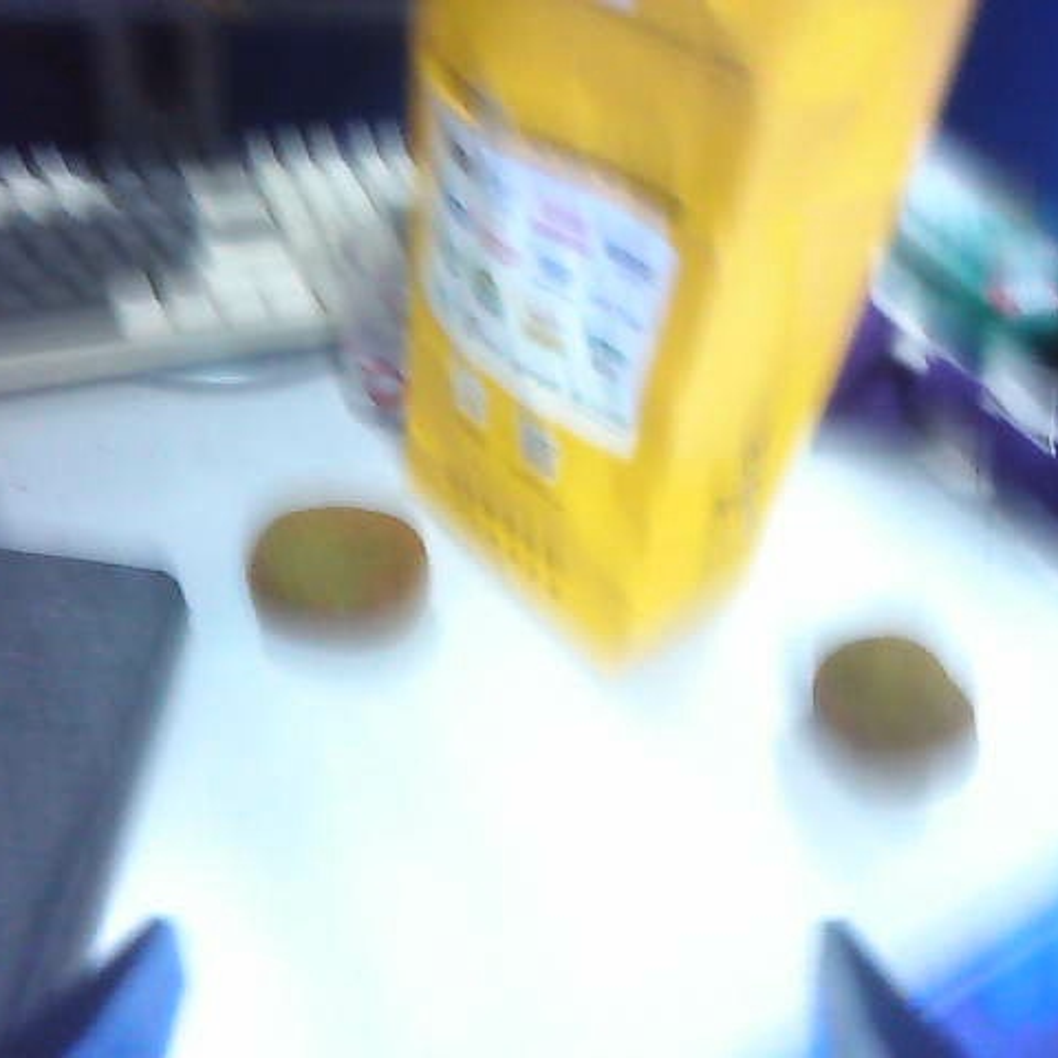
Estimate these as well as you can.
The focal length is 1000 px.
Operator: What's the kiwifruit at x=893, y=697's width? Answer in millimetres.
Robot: 49 mm
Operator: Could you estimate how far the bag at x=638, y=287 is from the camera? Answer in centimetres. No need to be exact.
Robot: 32 cm
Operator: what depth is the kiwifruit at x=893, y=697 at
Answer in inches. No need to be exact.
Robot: 15 in
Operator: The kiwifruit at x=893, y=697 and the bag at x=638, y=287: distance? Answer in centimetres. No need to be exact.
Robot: 19 cm
